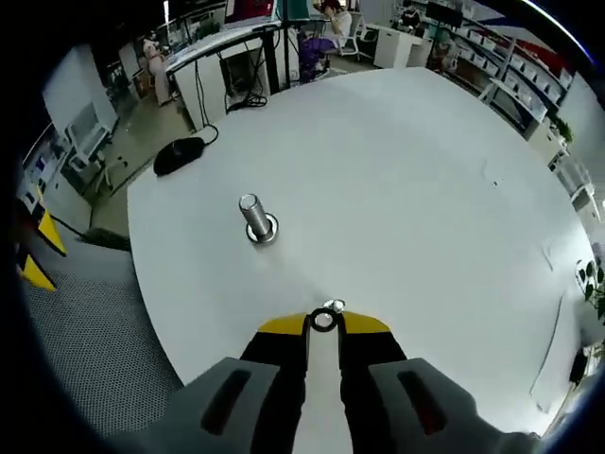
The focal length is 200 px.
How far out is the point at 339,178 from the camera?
263 millimetres

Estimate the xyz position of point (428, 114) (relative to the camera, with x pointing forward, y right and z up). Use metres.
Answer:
(0.364, 0.269, 0.263)

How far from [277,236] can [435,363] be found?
0.239 m

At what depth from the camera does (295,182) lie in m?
0.260

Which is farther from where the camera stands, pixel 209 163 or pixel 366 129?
pixel 366 129

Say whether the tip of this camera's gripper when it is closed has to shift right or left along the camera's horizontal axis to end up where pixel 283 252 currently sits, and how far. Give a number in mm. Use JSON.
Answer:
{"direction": "left", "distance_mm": 47}

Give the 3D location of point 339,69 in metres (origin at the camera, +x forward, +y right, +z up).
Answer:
(2.352, 0.370, 2.394)

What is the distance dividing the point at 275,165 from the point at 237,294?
0.182m

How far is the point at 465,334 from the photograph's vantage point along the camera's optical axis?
6.38 inches

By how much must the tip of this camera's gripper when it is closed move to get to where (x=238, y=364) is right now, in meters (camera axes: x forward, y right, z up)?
(-0.074, -0.038, 0.006)

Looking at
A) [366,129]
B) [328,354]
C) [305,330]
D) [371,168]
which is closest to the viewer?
[305,330]

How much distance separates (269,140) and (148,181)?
255 millimetres

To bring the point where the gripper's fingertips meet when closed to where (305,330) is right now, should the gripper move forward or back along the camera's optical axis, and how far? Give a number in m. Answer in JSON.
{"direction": "back", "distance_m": 0.039}

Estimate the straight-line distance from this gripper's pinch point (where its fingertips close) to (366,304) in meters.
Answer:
0.078

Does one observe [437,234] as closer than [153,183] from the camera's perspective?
Yes

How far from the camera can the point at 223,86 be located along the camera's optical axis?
1345 millimetres

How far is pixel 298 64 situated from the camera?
1.616m

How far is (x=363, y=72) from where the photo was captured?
0.479 meters

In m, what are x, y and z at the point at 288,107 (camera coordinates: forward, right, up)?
(0.355, -0.056, 0.242)

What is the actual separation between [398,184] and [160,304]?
1.183 ft

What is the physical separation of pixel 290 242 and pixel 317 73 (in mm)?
2606

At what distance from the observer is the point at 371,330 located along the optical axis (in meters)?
0.083

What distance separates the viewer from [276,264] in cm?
20.9

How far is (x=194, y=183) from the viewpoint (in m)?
0.266

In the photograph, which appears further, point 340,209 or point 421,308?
point 340,209

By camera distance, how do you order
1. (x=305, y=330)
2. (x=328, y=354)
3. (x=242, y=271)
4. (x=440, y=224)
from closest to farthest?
(x=305, y=330) → (x=328, y=354) → (x=242, y=271) → (x=440, y=224)

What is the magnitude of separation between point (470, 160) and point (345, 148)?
0.267m
